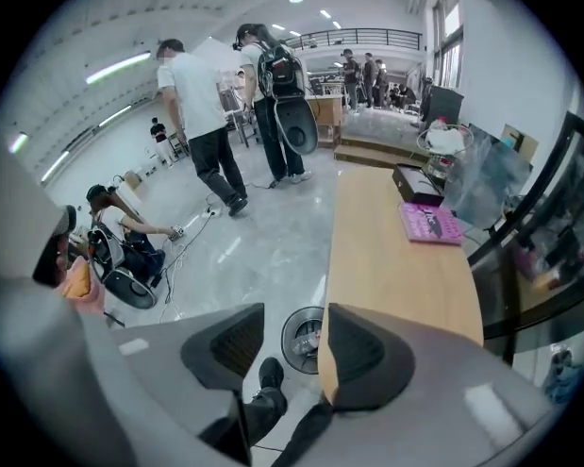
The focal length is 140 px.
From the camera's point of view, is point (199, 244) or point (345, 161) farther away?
point (345, 161)
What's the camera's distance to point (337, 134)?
1.90m
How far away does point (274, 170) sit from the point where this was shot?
1.49m
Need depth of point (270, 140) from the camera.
1.25m
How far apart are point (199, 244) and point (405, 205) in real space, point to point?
1.47m
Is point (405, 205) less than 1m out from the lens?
yes
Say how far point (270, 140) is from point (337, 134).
1.29m
